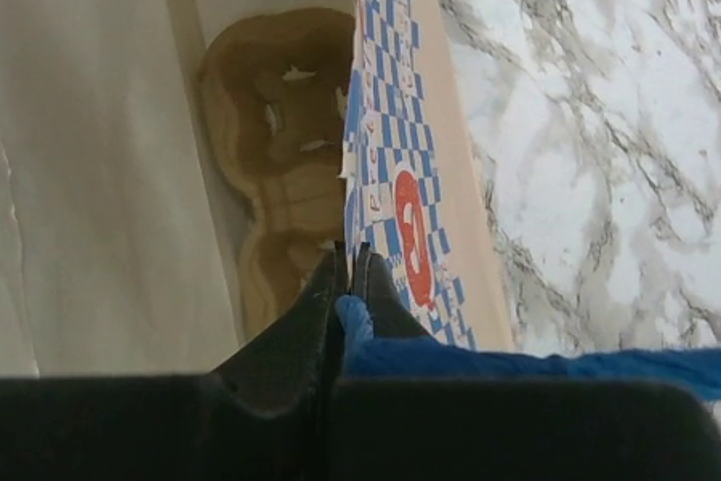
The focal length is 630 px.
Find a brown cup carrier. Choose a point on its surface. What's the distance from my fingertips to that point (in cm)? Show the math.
Where the fingertips would meet: at (355, 268), depth ≈ 14.9 cm
Brown cup carrier: at (274, 72), depth ≈ 39.5 cm
Ahead = object depth - fingertip depth = 39.5 - 14.9 = 24.6 cm
Right of the fingertips ≈ -6.1 cm
Down from the fingertips ≈ -9.0 cm
Straight-line distance = sqrt(ahead^2 + right^2 + down^2) = sqrt(24.6^2 + (-6.1)^2 + (-9.0)^2) = 26.9 cm
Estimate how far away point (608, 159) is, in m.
0.485
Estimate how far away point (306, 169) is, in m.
0.386
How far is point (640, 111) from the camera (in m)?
0.492
